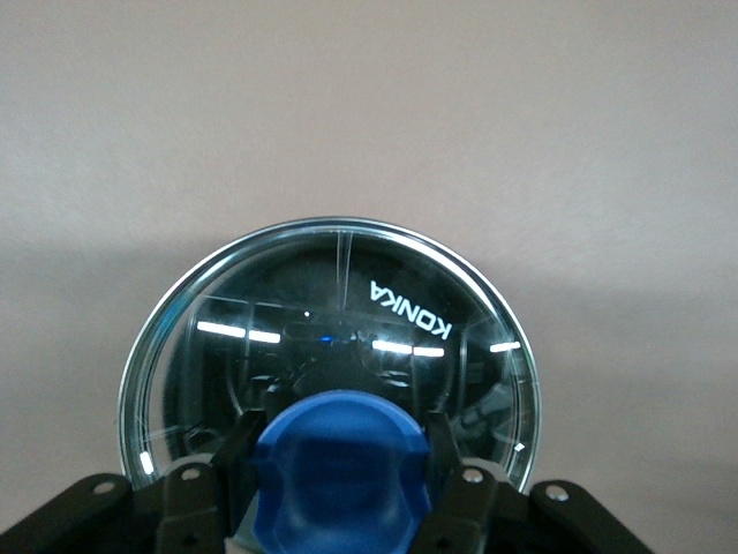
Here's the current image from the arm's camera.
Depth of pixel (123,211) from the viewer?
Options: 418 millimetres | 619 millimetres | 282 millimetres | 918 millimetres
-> 282 millimetres
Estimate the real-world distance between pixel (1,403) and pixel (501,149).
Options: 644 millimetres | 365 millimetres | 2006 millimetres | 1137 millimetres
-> 365 millimetres
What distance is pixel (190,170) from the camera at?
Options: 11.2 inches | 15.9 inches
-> 11.2 inches
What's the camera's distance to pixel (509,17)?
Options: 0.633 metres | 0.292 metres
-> 0.292 metres
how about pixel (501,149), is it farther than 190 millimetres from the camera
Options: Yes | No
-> Yes
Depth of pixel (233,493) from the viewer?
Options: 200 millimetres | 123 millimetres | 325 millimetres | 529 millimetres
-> 123 millimetres
